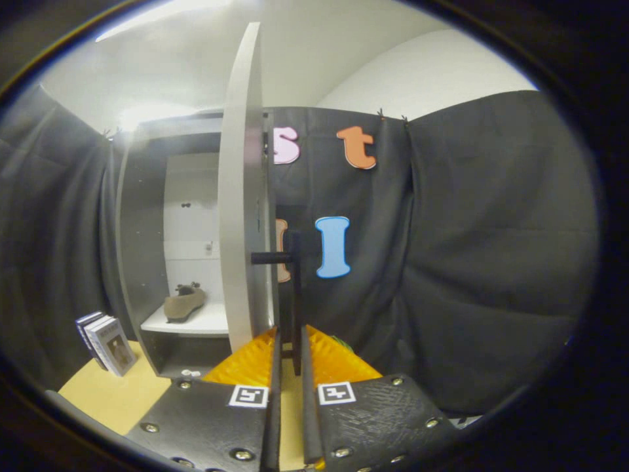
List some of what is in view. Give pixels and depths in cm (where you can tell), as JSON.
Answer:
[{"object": "dark bar handle", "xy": [294, 288]}, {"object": "shoe cabinet", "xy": [138, 216], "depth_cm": 44.1}, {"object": "white shelf", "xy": [194, 324], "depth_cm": 43.0}, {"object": "light wooden tabletop", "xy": [108, 393]}]

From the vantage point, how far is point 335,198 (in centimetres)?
102.7

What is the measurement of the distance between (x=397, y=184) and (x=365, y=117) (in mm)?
491

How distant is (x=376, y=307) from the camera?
110.4cm

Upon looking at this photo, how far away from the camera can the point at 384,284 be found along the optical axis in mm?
1108

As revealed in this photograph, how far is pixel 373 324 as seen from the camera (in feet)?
3.677

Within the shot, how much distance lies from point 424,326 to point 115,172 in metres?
1.789

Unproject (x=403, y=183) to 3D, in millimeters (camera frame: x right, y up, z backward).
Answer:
(478, 322, -1049)

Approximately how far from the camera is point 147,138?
418 mm

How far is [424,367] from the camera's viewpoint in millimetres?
826

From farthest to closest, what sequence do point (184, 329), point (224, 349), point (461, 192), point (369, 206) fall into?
point (369, 206) > point (461, 192) > point (224, 349) > point (184, 329)

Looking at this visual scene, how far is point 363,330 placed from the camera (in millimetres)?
1100

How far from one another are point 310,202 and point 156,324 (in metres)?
0.842

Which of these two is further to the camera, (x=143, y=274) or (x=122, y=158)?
(x=122, y=158)

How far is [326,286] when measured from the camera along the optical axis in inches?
41.04

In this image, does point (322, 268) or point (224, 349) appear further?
point (322, 268)

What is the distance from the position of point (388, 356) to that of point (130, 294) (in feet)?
4.559

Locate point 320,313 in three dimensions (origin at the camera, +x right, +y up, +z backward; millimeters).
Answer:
(40, -458, -1044)
